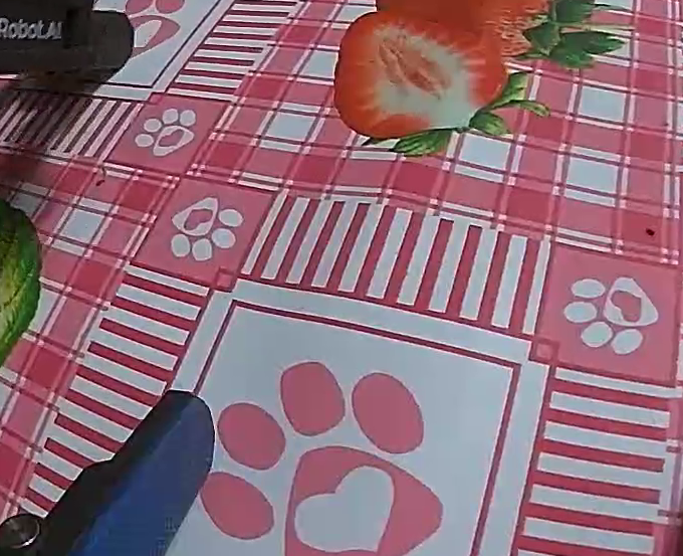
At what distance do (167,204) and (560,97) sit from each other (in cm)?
10.7

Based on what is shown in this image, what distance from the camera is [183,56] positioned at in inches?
7.42

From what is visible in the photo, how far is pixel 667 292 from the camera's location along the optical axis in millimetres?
117

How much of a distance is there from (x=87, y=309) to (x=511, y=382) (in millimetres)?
100

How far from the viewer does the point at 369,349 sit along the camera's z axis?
0.124 metres

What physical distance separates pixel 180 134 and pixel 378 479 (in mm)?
109

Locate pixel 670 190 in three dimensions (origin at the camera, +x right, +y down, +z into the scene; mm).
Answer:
(77, -20, 130)

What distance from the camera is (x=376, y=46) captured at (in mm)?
173

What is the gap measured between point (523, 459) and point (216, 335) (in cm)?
6.9

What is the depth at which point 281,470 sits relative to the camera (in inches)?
4.51

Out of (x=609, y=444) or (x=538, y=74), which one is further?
(x=538, y=74)

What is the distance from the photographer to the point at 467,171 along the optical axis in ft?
0.468

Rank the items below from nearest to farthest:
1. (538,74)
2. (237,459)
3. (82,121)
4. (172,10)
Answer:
1. (237,459)
2. (538,74)
3. (82,121)
4. (172,10)

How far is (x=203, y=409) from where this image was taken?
114mm

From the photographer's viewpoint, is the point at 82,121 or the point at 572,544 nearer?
the point at 572,544

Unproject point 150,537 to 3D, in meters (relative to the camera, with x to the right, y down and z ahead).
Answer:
(-0.033, 0.042, 0.091)

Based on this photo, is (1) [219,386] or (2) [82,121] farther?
(2) [82,121]

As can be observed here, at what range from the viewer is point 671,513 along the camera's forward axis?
9.5 centimetres

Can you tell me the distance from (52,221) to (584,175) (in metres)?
0.142

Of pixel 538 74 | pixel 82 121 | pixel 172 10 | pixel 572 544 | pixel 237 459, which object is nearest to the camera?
pixel 572 544

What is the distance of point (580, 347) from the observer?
0.115 m

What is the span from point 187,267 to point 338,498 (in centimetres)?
6.5

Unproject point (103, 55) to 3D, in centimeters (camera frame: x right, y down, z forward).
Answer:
(-7.8, -6.7, 17.7)
